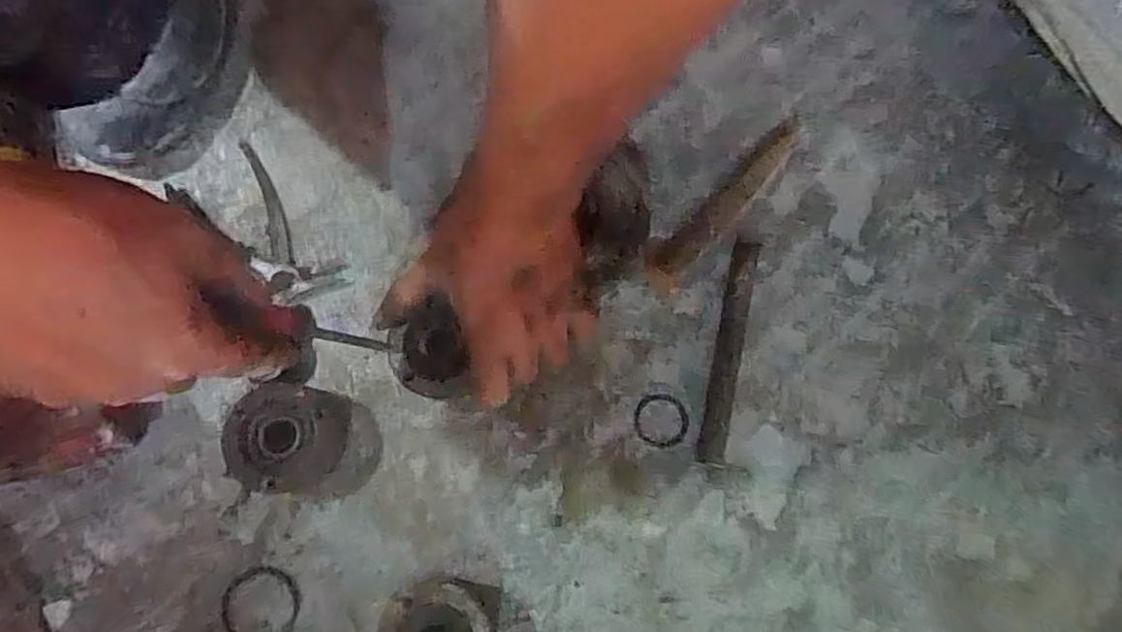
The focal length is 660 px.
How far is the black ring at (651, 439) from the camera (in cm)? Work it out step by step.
Edge pixels: (632, 420), (689, 420)
Physical size ≈ 3.7 cm
Size in pixels = 689 - 632 = 57 px
Depth = focal length × physical size / size in pixels = 660 × 3.7 / 57 = 42.8 cm
